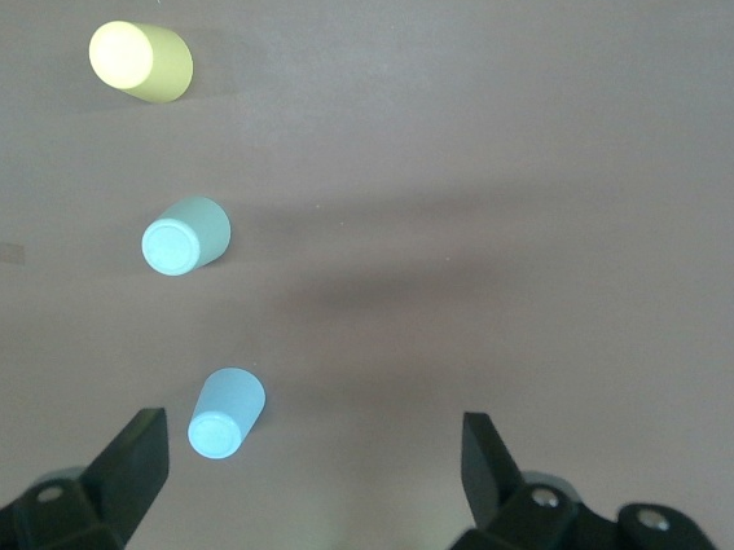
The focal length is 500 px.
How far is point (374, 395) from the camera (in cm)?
60.1
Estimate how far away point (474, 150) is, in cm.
53.0
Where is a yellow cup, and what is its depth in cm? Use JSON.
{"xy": [140, 58], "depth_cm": 43.5}
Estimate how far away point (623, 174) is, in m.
0.534
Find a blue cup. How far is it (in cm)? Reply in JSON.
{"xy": [233, 395], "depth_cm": 55.5}
